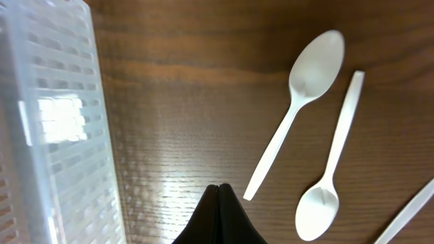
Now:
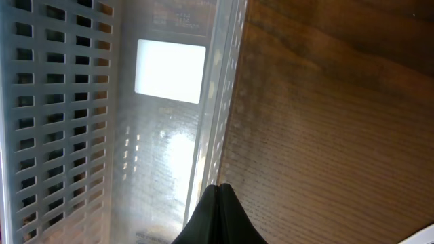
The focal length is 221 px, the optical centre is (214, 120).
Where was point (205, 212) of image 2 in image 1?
on the gripper
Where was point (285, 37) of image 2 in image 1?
[109, 71]
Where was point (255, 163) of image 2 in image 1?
[127, 171]
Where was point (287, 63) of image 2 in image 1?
[117, 88]
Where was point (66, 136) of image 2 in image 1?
out of view
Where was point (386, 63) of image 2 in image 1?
[179, 67]
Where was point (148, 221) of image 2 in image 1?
out of view
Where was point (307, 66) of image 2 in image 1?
[132, 86]
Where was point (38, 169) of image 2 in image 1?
out of view
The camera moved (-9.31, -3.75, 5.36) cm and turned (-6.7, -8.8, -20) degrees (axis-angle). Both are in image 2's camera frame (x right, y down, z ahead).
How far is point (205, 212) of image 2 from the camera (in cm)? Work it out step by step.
Same point in image 1: it moves with the camera, so can't triangulate
Depth by eye ~ 6.7 cm
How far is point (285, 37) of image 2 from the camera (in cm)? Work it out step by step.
Same point in image 1: (109, 71)
Lens distortion: small
With the camera's turn undone = (109, 71) rotated by (6.7, 8.8, 20) degrees = (171, 20)
Disparity in x = 171 - 285 = -114 px
Pixels from centre = 171 - 214 = -43 px
Depth = (focal length * move right - pixels from centre * move ahead) / disparity = (221 * (-9.31) - (-43) * 5.36) / (-114) = (-2057.51 - (-230.48)) / (-114) = -1827.03 / (-114) = 16.0 cm
